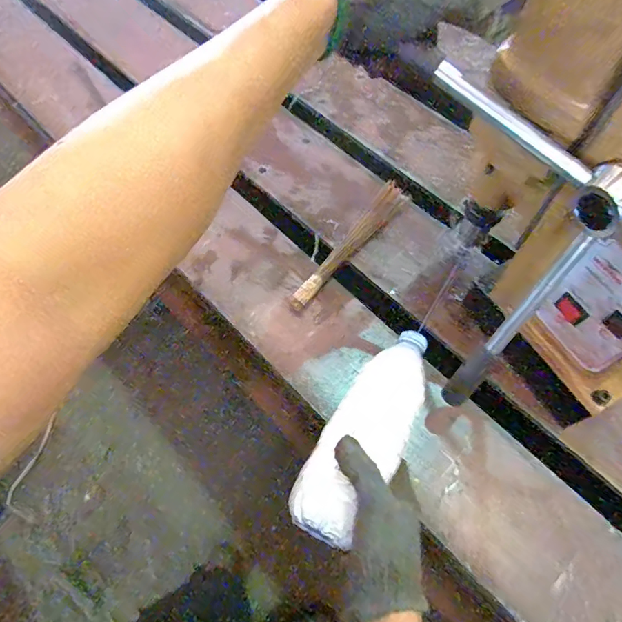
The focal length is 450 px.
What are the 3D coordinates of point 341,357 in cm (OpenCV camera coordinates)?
(4.0, 6.1, 58.6)

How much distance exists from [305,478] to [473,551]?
0.23 meters

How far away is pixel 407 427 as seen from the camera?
1.469 ft

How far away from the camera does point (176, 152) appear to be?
0.24 metres

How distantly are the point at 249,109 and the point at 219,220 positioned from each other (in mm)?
378

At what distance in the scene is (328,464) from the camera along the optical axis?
0.42 metres

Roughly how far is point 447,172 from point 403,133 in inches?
4.24

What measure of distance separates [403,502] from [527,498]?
0.19 m

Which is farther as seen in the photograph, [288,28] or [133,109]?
[288,28]

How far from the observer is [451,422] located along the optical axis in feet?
1.78

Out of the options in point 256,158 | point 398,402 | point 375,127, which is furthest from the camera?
point 375,127

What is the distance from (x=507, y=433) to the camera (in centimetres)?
53.3

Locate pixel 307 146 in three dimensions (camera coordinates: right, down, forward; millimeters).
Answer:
(-5, -272, 745)

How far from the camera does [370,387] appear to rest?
0.47 metres

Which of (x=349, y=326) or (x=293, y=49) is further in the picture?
(x=349, y=326)

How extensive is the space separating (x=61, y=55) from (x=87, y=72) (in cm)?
2.3

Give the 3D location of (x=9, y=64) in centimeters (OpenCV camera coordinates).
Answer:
(-16.7, -13.6, 24.8)

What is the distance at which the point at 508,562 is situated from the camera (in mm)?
482

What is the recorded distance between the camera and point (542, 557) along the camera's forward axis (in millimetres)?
479

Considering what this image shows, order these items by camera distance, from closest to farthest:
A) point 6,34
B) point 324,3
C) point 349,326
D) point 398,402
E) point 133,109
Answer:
point 133,109 < point 6,34 < point 324,3 < point 398,402 < point 349,326

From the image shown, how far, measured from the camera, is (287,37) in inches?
10.33

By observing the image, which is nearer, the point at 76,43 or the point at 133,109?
the point at 133,109

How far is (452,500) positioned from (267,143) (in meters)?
0.58
